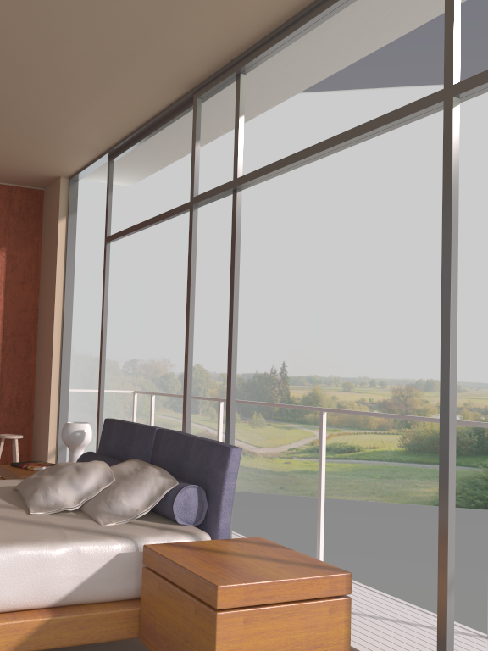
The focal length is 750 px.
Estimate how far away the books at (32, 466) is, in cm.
536.8
